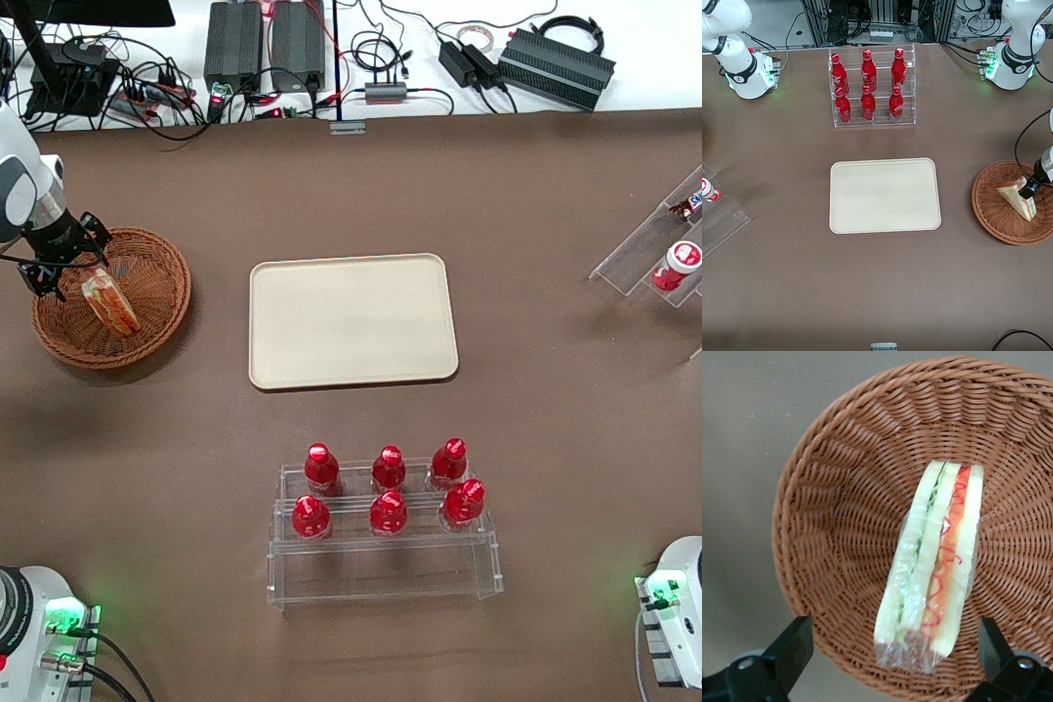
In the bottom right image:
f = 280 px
> What's the left-right separation from the fingertips to the wrapped triangular sandwich @ (934, 563)? Tell me briefly.
2.2 centimetres to the right, roughly.
> What's the forward offset of the wrapped triangular sandwich @ (934, 563) from the fingertips along the tool axis? Tell me briefly.
Around 2.9 centimetres forward.
> How far should the fingers shift up or down, in the wrist frame, to be in line with the wrapped triangular sandwich @ (934, 563)? Tell me briefly.
About 2.6 centimetres up.
